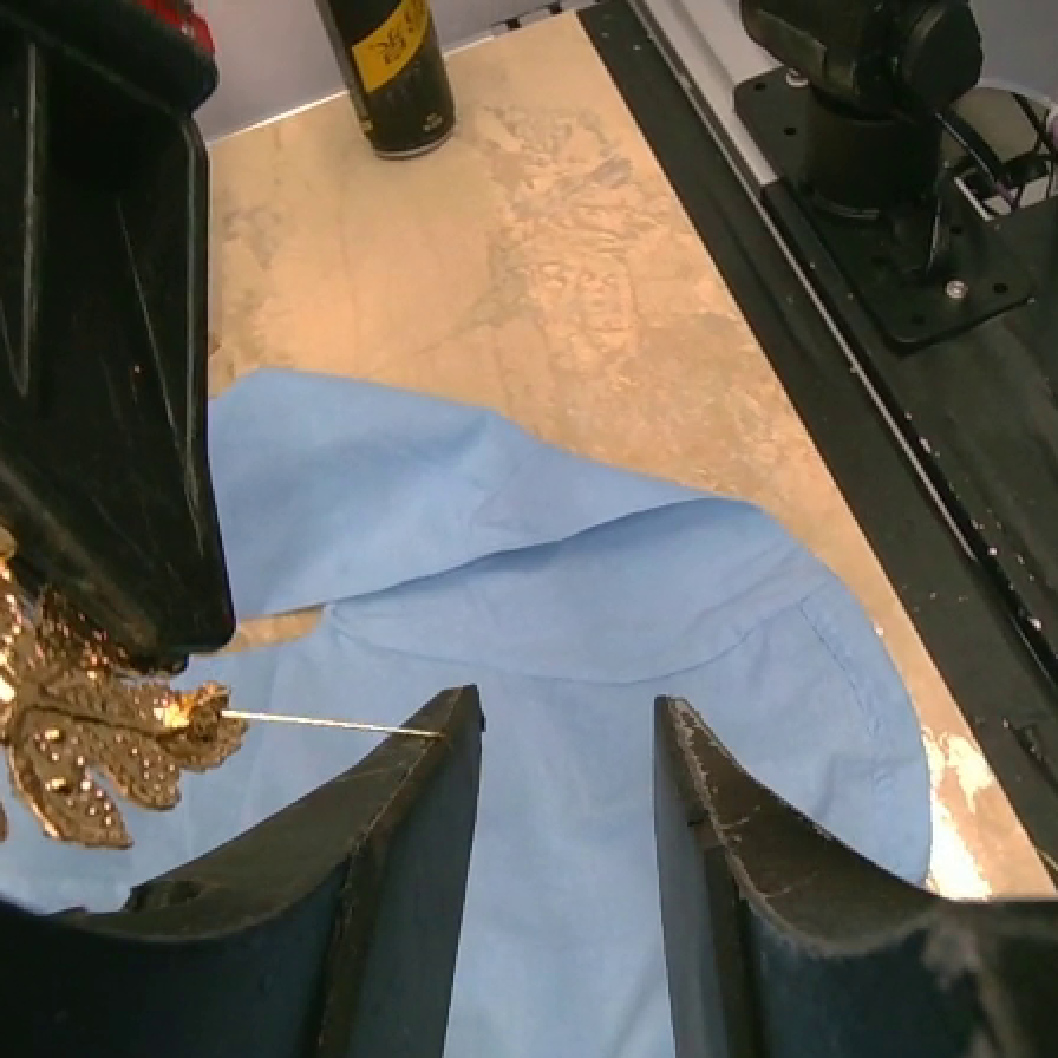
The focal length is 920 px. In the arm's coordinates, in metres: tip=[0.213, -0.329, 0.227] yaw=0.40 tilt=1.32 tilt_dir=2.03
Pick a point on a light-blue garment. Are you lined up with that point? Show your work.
Light-blue garment: pixel (475, 556)
Spot straight below the gripper: (705, 891)
Gap right in the image ~ -0.091 m
Gap up in the image ~ 0.138 m
Image right, in the arm's axes = (cos(yaw), sin(yaw)) = (cos(0.40), sin(0.40)) = (0.921, 0.389)
Image up, in the arm's axes = (-sin(yaw), cos(yaw)) = (-0.389, 0.921)
Move = gap right * image right + gap up * image up = -0.091 * (0.921, 0.389) + 0.138 * (-0.389, 0.921) = (-0.137, 0.092) m
Goal = tip + move = (0.213, -0.329) + (-0.137, 0.092) = (0.076, -0.237) m
Length of the move = sqrt((-0.137)**2 + 0.092**2) = 0.165 m
Lined up (within 0.02 m)? 0.165 >= 0.02, so no
